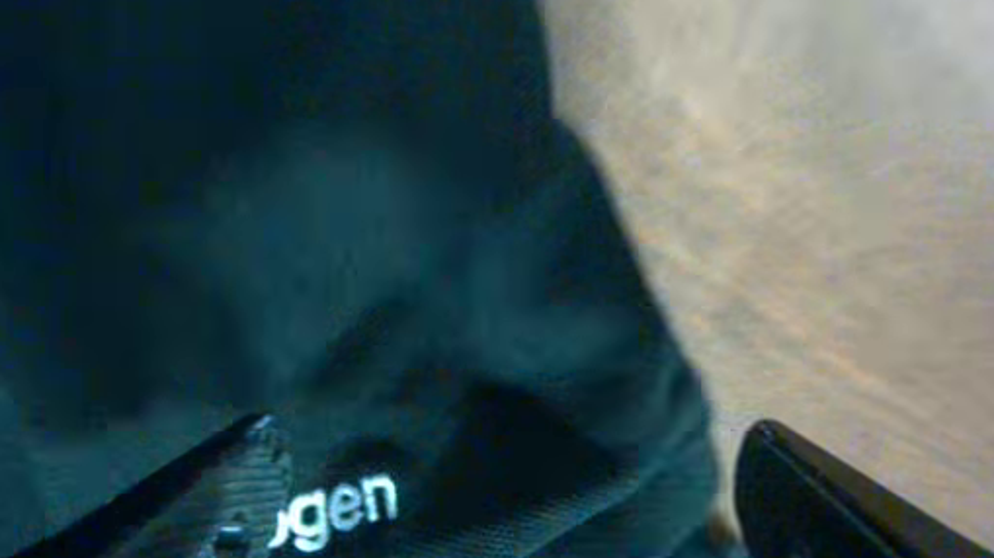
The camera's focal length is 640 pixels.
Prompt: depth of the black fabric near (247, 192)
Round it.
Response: 0.11m

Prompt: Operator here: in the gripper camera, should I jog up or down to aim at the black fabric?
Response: up

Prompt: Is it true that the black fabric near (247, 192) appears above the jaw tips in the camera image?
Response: yes

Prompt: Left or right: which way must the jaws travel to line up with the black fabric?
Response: left

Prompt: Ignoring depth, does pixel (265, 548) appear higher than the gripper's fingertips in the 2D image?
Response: no

